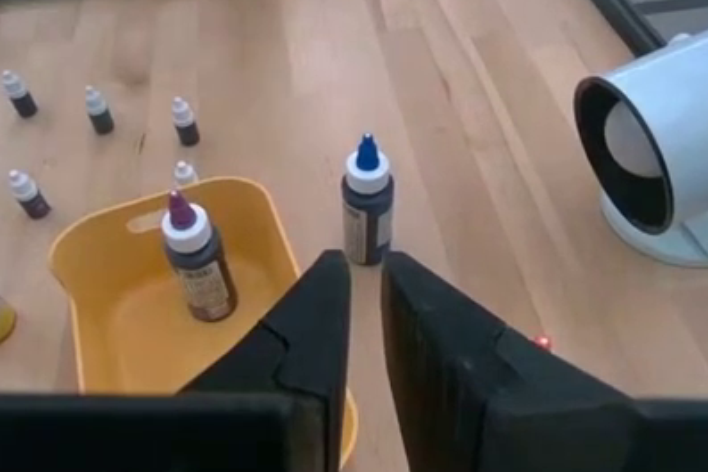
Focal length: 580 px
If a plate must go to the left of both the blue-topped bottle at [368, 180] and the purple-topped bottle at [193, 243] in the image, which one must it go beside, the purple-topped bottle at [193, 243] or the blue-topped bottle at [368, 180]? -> the purple-topped bottle
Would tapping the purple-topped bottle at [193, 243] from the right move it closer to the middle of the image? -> no
